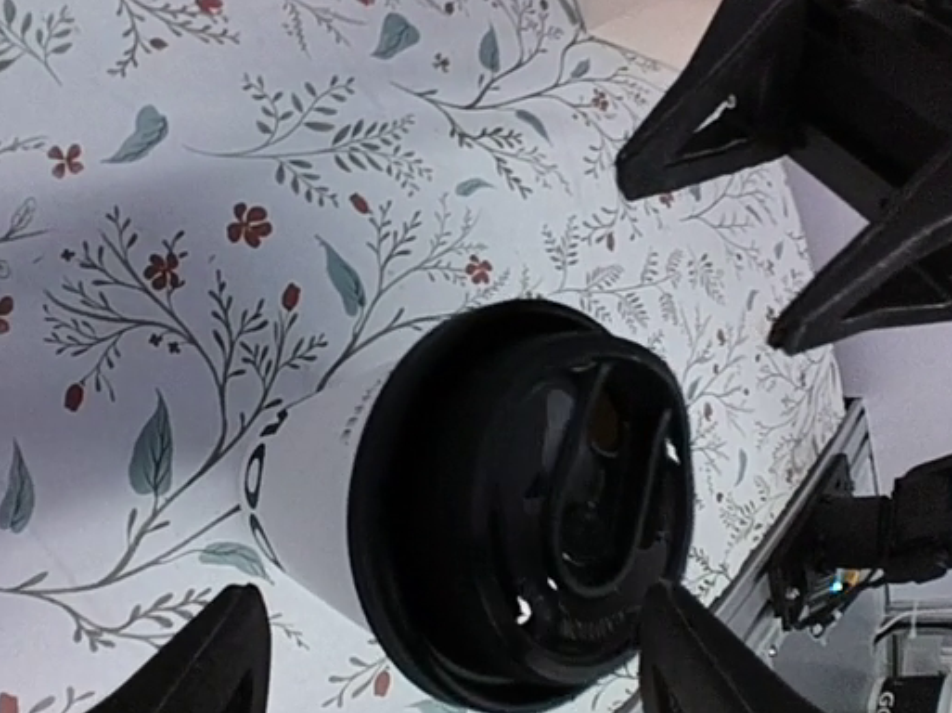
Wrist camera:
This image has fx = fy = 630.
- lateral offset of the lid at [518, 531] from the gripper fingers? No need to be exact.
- right 1 cm
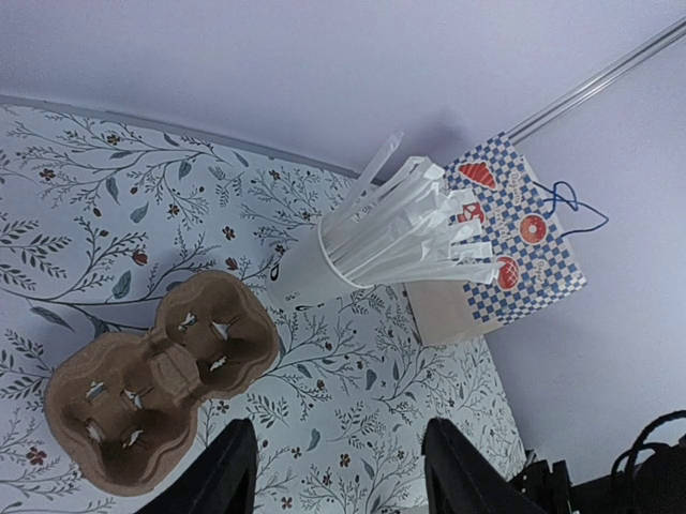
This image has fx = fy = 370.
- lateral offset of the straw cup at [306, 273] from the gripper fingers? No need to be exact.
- left 3 cm
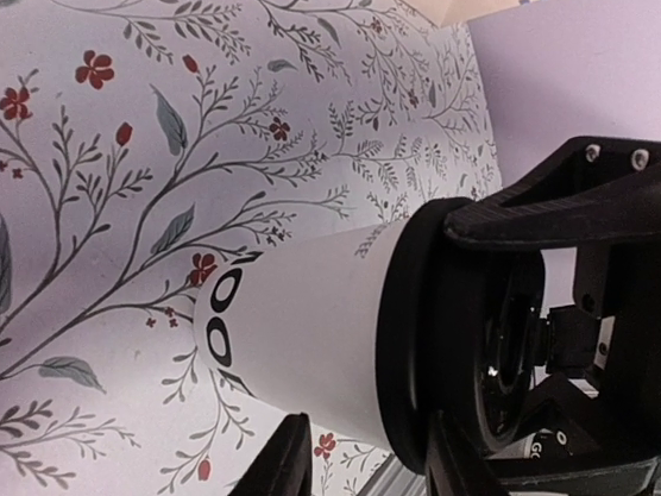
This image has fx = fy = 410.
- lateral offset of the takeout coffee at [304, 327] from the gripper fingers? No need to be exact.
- left 2 cm
